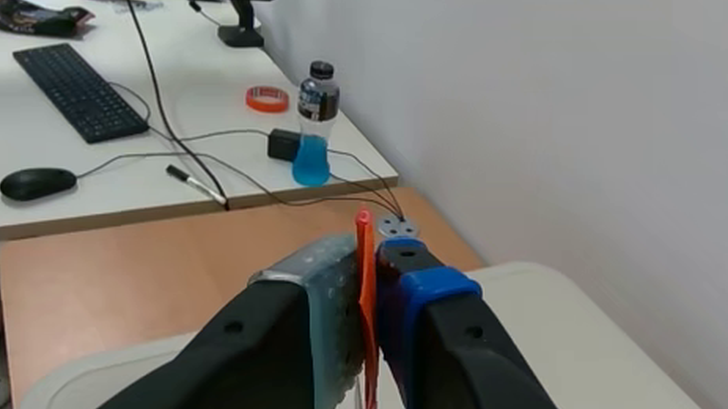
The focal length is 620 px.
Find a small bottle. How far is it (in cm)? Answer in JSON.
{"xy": [319, 93], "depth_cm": 101.4}
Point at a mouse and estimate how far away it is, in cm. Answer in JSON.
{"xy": [25, 186], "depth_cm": 92.0}
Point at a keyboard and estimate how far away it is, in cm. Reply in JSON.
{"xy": [85, 99], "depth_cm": 116.0}
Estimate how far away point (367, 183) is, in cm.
116.2
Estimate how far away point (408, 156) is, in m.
1.196
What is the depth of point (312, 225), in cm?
104.1
